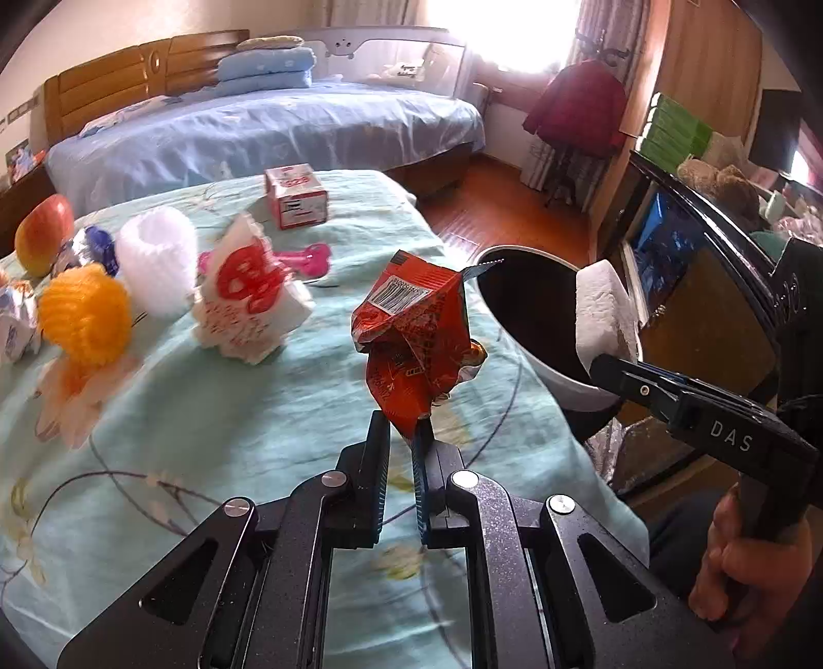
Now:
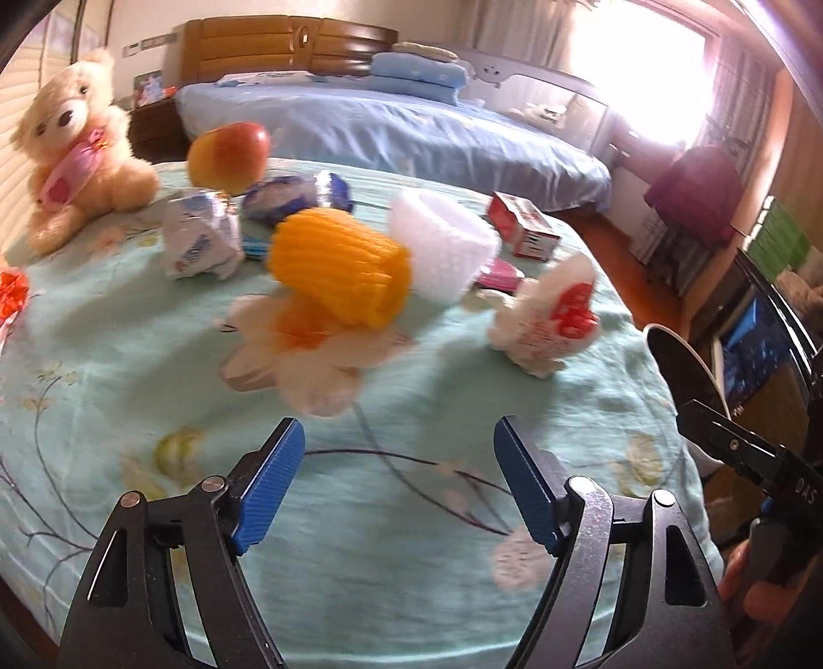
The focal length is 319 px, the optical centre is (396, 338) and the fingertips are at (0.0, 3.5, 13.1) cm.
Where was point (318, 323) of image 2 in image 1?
[83, 370]
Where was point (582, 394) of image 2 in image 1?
[324, 368]
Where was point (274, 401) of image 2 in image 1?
[59, 443]
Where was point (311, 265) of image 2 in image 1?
[53, 327]
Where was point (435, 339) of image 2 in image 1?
[158, 354]
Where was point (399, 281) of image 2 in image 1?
[117, 313]
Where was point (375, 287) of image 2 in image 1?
[81, 332]
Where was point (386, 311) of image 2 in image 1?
[109, 344]
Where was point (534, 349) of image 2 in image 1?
[230, 337]
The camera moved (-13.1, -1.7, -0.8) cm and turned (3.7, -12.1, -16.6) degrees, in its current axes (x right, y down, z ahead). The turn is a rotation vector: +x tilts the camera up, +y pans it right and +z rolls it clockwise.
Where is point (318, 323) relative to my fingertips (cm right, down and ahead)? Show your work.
Match in image 1: (83, 370)
Lens distortion: too large to triangulate
Estimated depth ≈ 18.4 cm
Right of the camera = (x - centre x) · depth / focal length = (318 - 396) · 18.4 / 319 = -4.5 cm
Down from the camera = (y - centre y) · depth / focal length = (323 - 338) · 18.4 / 319 = -0.9 cm
From the fingertips = (right, down, depth) - fingertips = (-4.5, -0.9, 18.4) - (0.0, 3.5, 13.1) = (-4.5, -4.4, 5.3) cm
Between the fingers? no
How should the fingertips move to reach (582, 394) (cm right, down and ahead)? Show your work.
Match in image 1: (324, 368)
Lens distortion: too large to triangulate
Estimated depth ≈ 18.2 cm
Right of the camera ≈ 12.3 cm
Down from the camera ≈ 3.7 cm
From the fingertips = (right, down, depth) - fingertips = (12.3, 3.7, 18.2) - (0.0, 3.5, 13.1) = (12.3, 0.2, 5.1) cm
Between the fingers? no
